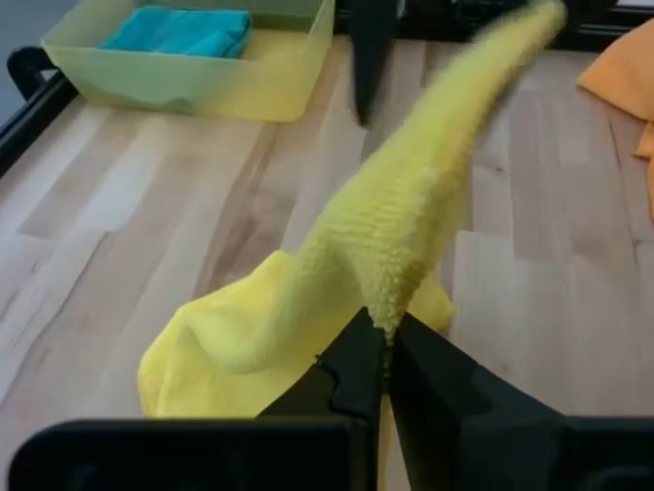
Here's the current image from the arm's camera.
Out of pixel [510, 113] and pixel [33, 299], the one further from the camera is pixel [510, 113].
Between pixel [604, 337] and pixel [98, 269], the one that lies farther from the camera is pixel [98, 269].
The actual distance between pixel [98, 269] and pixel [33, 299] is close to 48 mm.
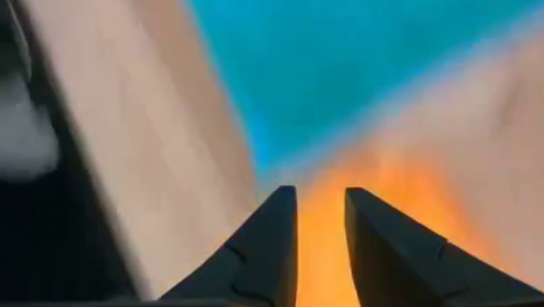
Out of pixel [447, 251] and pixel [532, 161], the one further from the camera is pixel [532, 161].
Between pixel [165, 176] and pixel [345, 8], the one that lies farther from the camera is pixel [165, 176].
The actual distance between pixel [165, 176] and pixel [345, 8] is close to 108 mm.
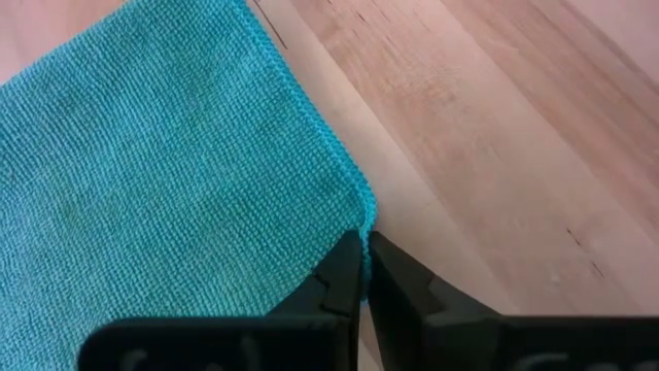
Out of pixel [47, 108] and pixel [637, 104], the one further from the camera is pixel [47, 108].
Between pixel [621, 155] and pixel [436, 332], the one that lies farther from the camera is pixel [621, 155].
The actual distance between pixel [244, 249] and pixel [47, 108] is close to 99 mm.
